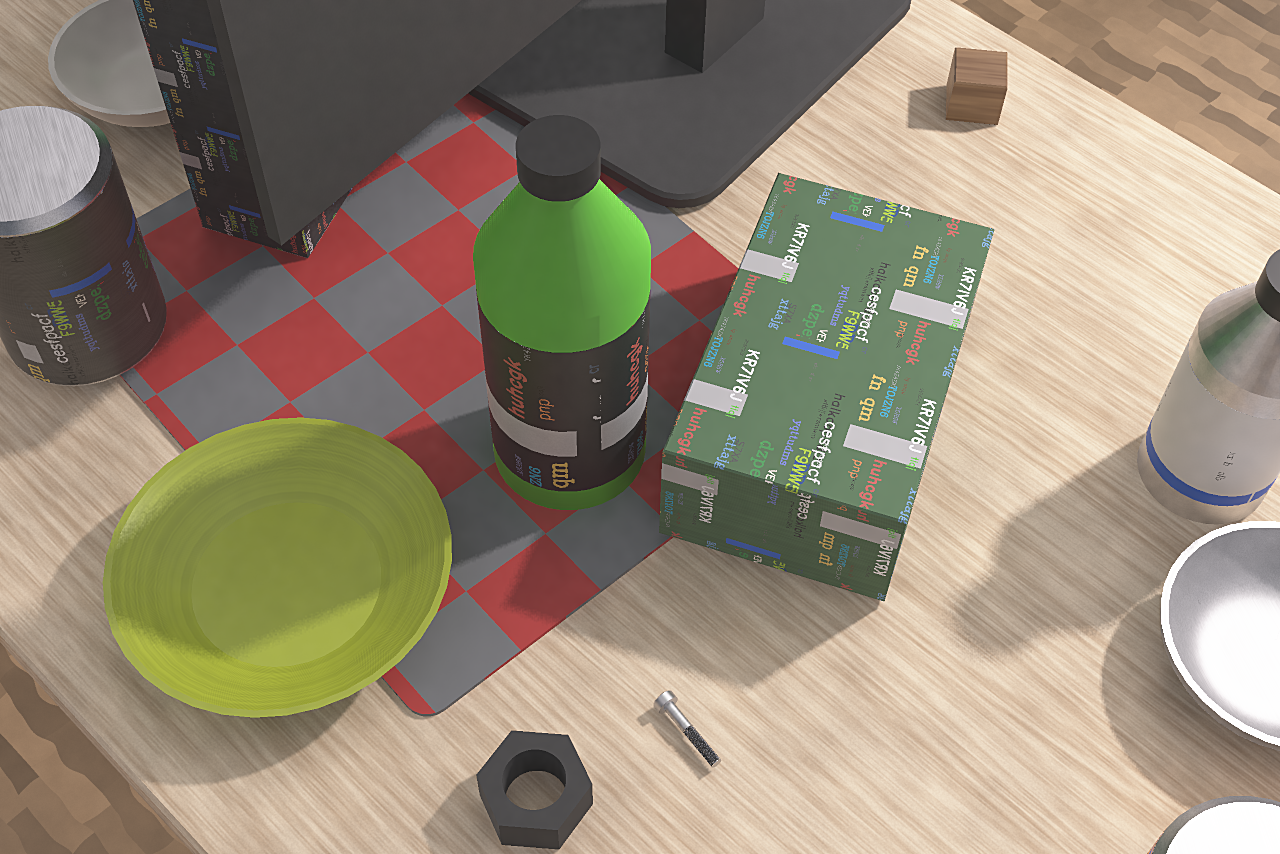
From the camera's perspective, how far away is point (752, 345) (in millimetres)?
680

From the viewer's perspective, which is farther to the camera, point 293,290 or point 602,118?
point 602,118

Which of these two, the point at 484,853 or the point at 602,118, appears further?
the point at 602,118

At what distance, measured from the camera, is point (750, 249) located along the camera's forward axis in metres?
0.711

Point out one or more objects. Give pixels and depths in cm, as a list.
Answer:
- bottle [564, 323]: 60.1 cm
- can [71, 253]: 67.3 cm

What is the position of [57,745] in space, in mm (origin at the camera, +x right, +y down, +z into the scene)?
(-508, 278, 1417)

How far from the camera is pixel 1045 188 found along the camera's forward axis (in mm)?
824

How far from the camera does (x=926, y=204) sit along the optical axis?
2.680 ft

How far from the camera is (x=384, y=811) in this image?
0.630 m

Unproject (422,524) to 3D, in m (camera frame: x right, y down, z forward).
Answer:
(-0.091, 0.041, 0.682)

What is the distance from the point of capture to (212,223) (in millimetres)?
792

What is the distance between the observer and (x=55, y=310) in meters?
0.694

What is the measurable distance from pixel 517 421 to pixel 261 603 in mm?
132

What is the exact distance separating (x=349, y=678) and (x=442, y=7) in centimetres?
28.0

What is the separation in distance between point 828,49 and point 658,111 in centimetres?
10.3

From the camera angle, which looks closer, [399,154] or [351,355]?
[351,355]

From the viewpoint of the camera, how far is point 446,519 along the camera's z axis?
676 mm

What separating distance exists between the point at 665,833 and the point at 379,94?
322 millimetres
